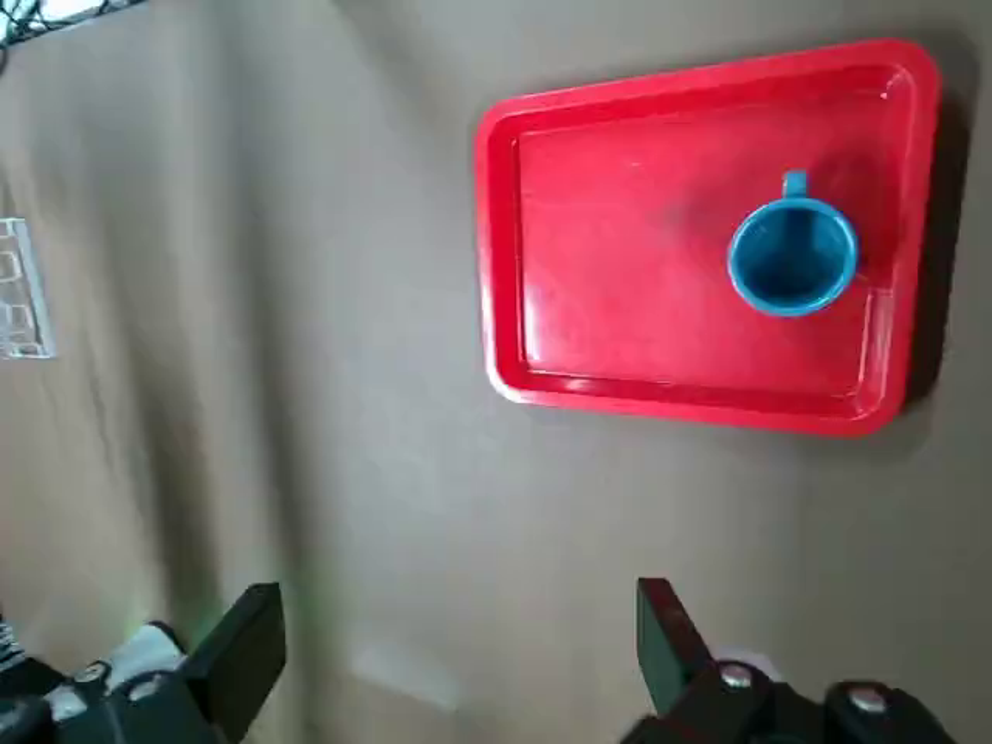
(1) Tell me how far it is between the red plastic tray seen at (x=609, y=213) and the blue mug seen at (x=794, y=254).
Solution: ~0.149 meters
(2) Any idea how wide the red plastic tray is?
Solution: ~0.331 meters
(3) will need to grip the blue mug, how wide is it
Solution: ~0.077 meters
